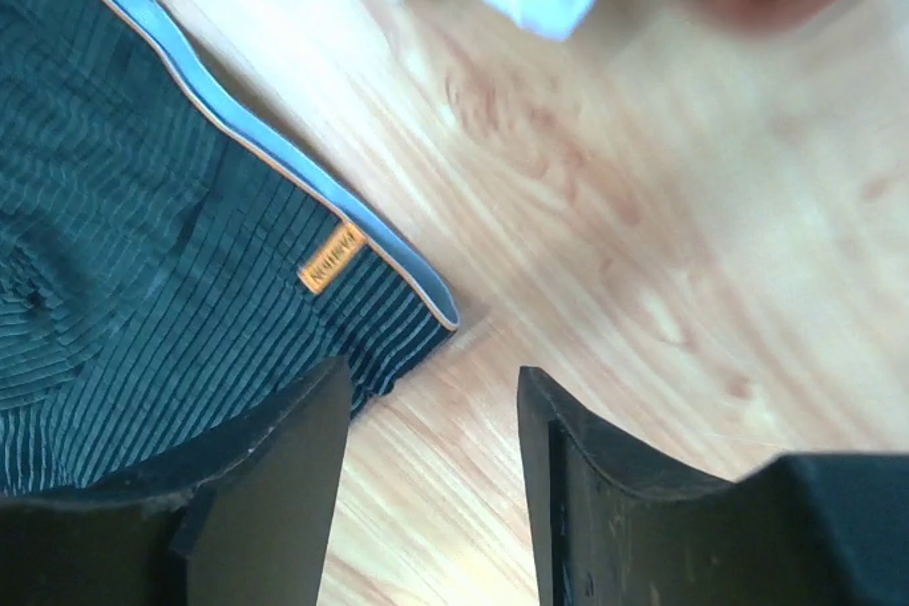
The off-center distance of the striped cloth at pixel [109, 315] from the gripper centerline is 143 mm to the left.
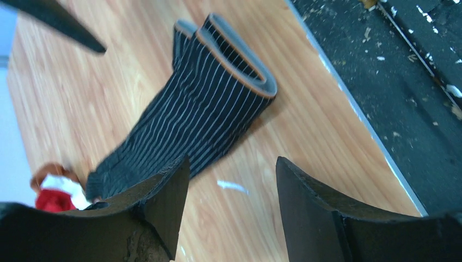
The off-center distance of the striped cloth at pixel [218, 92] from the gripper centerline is 10 mm to the left.
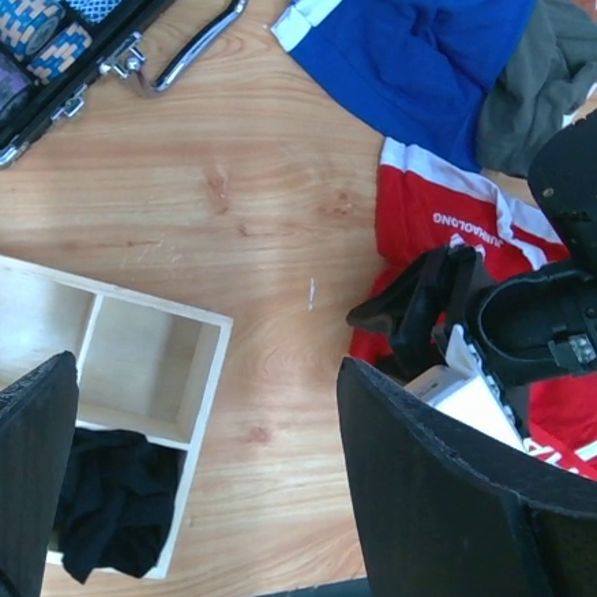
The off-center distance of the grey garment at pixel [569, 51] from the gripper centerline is 243 mm to the right.
